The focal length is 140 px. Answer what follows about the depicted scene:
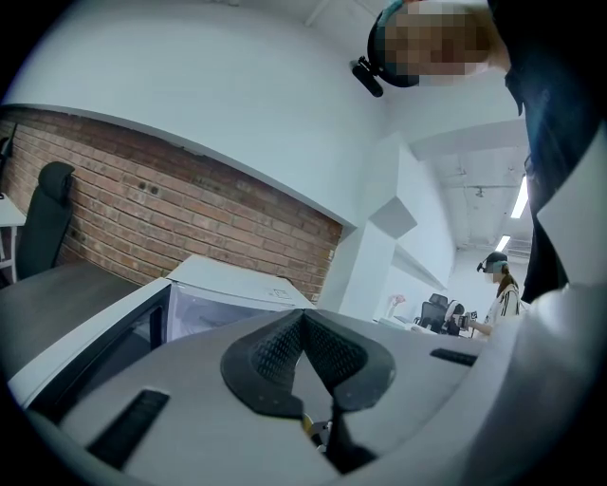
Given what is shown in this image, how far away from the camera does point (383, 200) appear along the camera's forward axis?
73.9 cm

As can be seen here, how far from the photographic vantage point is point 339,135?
2.382 feet

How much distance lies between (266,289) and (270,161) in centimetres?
51.2

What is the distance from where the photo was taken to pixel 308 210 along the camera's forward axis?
0.824 m

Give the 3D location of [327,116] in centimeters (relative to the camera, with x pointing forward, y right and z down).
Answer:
(67.4, 14.6, -73.4)

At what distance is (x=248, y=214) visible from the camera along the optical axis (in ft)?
2.180

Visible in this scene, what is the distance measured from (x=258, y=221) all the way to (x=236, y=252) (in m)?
0.184

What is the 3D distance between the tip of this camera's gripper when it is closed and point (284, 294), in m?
0.377

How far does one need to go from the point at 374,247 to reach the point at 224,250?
2.820 ft

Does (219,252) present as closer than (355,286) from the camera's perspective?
Yes

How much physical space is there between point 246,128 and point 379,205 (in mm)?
782

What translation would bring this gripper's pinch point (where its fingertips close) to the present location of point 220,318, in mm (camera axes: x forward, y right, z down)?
(356, -323, 243)

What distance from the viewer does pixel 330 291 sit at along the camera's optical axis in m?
0.871

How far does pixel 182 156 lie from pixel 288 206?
0.585m

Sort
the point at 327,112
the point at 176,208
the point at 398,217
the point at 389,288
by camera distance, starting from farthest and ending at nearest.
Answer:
1. the point at 389,288
2. the point at 398,217
3. the point at 327,112
4. the point at 176,208

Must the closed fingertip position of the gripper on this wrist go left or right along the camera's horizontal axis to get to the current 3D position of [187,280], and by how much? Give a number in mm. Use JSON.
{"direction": "left", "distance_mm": 286}

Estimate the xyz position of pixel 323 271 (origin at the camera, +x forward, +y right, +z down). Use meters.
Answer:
(0.928, 0.140, 0.203)

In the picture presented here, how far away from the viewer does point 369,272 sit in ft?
2.827

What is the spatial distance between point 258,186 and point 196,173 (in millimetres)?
300

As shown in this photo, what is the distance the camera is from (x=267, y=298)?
1.251ft

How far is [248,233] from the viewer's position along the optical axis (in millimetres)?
674

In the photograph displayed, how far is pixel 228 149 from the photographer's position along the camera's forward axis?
46.8 cm

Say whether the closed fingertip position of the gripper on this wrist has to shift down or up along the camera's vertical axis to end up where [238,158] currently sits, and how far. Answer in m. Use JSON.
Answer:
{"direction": "up", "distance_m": 0.384}

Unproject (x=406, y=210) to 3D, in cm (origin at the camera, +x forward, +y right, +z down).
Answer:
(75.7, 63.6, -19.1)

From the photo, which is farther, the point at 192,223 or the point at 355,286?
the point at 355,286

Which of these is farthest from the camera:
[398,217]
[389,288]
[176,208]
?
[389,288]
